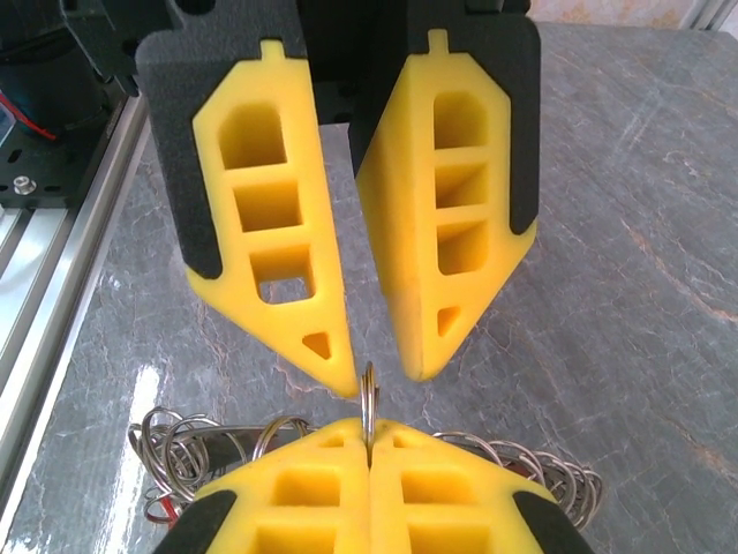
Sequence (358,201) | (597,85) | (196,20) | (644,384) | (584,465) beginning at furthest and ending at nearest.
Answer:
1. (597,85)
2. (358,201)
3. (644,384)
4. (584,465)
5. (196,20)

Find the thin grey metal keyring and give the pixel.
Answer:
[369, 398]

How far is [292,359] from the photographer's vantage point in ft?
0.27

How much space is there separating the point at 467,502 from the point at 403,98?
0.232ft

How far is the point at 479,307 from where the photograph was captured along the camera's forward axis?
3.61 inches

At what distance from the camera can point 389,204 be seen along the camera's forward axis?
0.10m

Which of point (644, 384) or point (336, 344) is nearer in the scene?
point (336, 344)

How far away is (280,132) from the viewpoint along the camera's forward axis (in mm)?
79

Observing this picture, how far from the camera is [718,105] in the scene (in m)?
0.49

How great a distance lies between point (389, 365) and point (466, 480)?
20.0 cm

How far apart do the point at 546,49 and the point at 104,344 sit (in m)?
0.55

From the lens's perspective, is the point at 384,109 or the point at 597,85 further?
the point at 597,85

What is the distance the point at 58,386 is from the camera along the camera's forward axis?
9.62 inches

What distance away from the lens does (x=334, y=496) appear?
0.07 m

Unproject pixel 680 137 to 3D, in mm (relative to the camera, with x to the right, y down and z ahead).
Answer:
(307, -135, 445)

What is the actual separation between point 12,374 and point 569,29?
67.1 centimetres

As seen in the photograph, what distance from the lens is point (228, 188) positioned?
7.5 cm

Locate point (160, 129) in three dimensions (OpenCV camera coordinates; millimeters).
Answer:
(-34, -23, 71)
